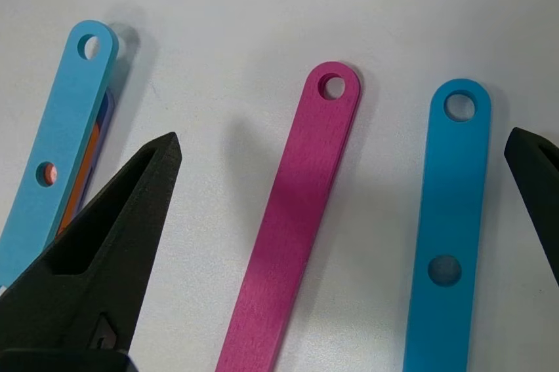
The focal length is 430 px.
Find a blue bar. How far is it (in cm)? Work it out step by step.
Position in the image: (449, 204)
Endpoints: (417, 231), (480, 237)
Apparent span = sqrt((480 - 417)^2 + (237 - 231)^2) = 63 px
Physical span ≈ 1.8 cm
Depth = focal length * physical span / apparent span = 430 * 1.8 / 63 = 12.3 cm
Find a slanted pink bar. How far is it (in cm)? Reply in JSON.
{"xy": [294, 210], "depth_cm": 14.2}
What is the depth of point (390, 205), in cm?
14.1
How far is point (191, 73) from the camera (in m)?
0.160
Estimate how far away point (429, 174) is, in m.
0.132
